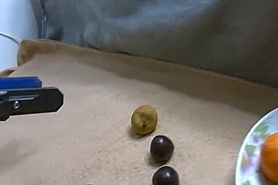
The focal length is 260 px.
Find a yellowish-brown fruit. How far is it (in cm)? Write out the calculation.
Position in the image: (144, 120)
Edge pixels: (144, 104), (144, 136)
Size in the image = 136 - 104 = 32 px
Physical size ~ 3.1 cm
Distance = focal length * physical size / size in the image = 260 * 3.1 / 32 = 25.2 cm
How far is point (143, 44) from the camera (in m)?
0.310
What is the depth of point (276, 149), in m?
0.169
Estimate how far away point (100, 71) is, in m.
0.364
